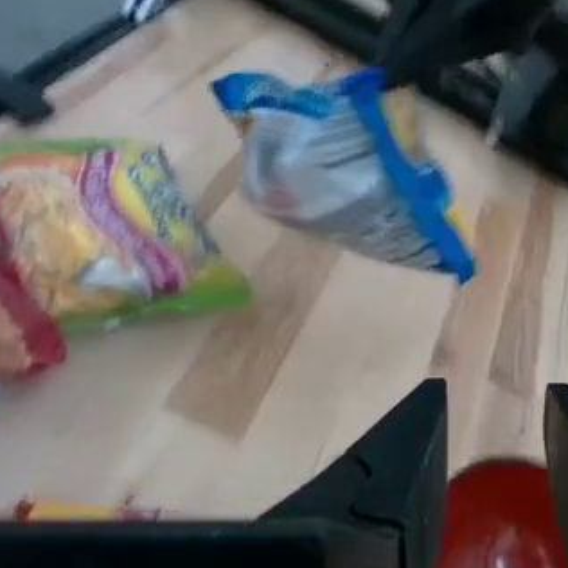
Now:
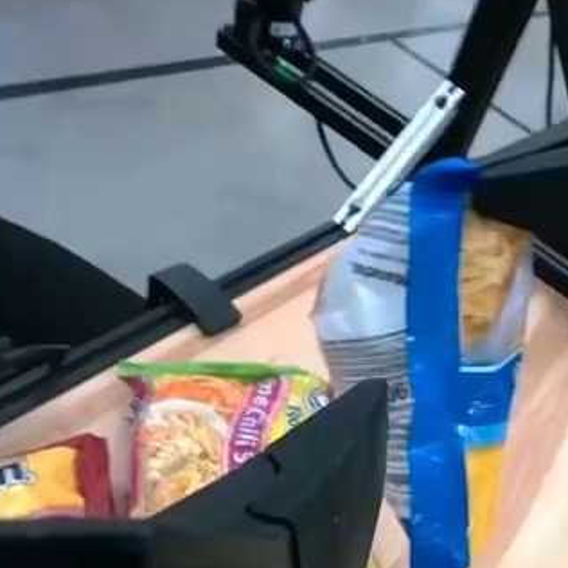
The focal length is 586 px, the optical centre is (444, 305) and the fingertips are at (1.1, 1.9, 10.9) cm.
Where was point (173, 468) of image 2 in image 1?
[35, 216]
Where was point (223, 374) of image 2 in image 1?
[55, 148]
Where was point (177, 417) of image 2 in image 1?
[23, 182]
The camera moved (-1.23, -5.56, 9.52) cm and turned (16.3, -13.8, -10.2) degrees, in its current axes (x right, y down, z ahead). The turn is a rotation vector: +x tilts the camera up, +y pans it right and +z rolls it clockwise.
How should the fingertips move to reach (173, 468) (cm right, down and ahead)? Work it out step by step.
In image 1: (35, 216)
Lens distortion: small
Corrected for the turn = (35, 216) rotated by (-16.3, 13.8, 10.2) degrees = (227, 334)
Shift in y = 334 - 468 = -134 px
Pixels from centre = 334 - 305 = 29 px
Depth = (focal length * move down - pixels from centre * move ahead) / shift = (586 * (-5.56) - 29 * 9.52) / (-134) = (-3258.16 - 276.08) / (-134) = -3534.24 / (-134) = 26.4 cm
Right of the camera = (x - centre x) * depth / focal length = (173 - 444) * 26.4 / 586 = -12.2 cm
Down from the camera = (y - centre y) * depth / focal length = (468 - 305) * 26.4 / 586 = 7.3 cm
From the fingertips = (right, down, depth) - fingertips = (-12.2, 7.3, 26.4) - (1.1, 1.9, 10.9) = (-13.3, 5.4, 15.5) cm
Between the fingers? no
